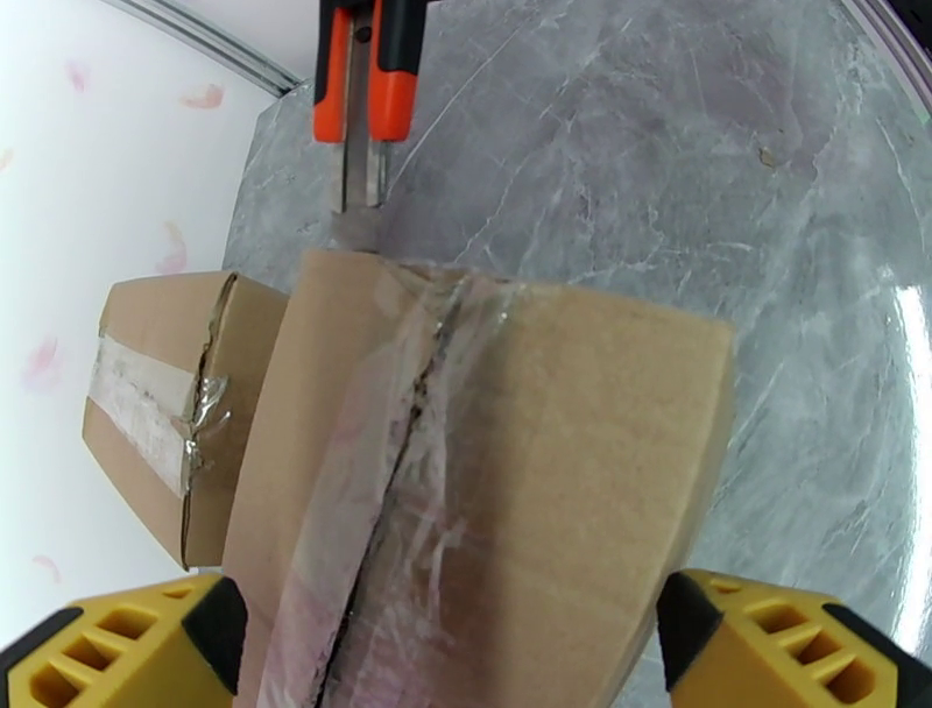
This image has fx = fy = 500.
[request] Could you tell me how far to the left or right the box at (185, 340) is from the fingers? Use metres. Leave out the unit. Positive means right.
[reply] -0.125
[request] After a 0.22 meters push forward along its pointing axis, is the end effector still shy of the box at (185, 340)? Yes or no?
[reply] No.
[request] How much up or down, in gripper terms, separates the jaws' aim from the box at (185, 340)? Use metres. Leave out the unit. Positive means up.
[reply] +0.002
